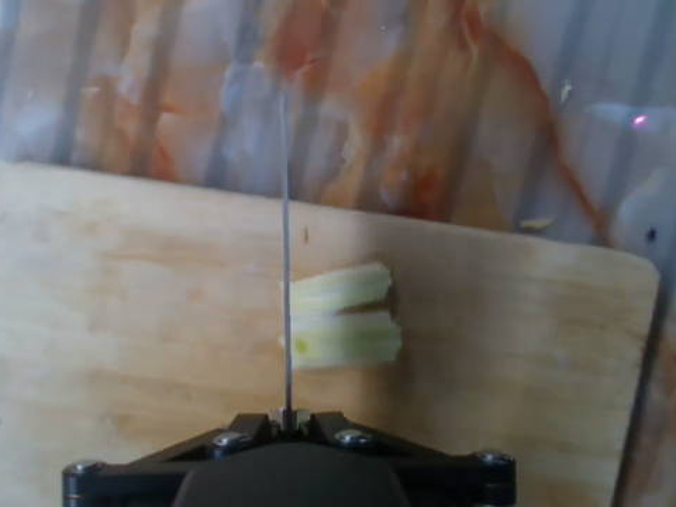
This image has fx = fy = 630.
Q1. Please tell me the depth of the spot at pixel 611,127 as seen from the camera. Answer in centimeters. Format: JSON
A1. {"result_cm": 32.7}

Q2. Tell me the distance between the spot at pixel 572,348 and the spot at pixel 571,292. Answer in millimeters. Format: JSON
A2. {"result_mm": 28}

